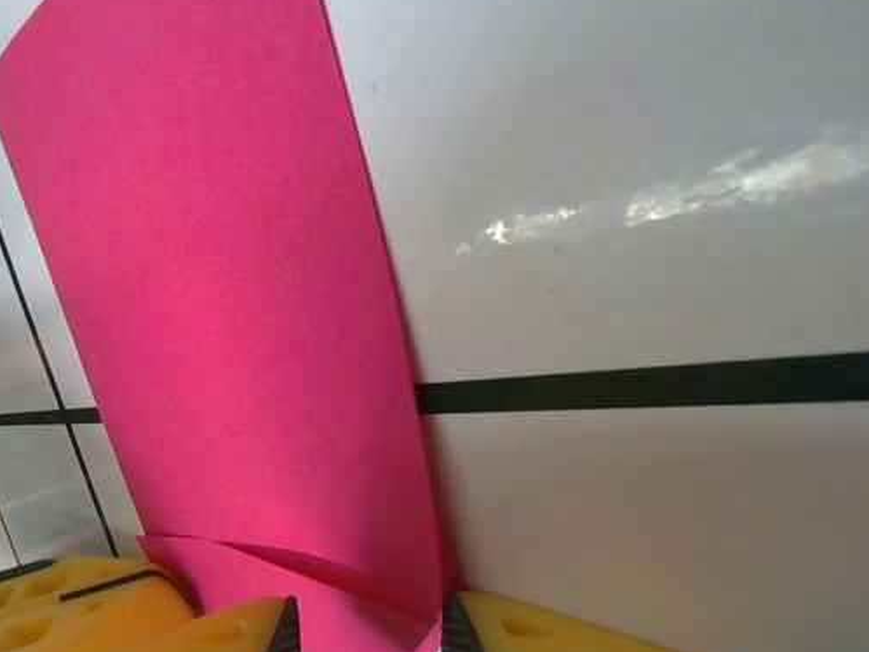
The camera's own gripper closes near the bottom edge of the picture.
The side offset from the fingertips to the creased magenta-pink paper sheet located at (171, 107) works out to 30 mm left.
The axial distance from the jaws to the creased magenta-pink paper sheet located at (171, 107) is 40 mm.
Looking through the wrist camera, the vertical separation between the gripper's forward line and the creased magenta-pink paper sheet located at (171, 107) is 63 mm up.
